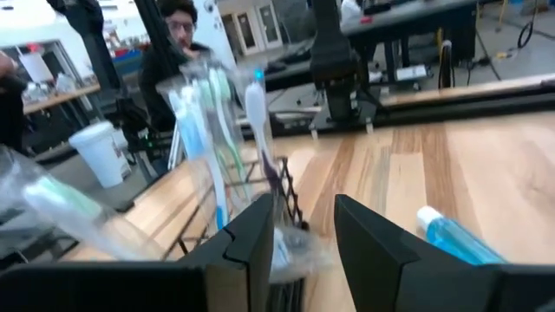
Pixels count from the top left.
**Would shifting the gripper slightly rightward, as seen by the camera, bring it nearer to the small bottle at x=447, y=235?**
yes

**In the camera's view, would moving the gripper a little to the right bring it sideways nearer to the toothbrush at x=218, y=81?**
no

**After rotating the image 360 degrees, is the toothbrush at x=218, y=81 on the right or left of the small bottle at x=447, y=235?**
left

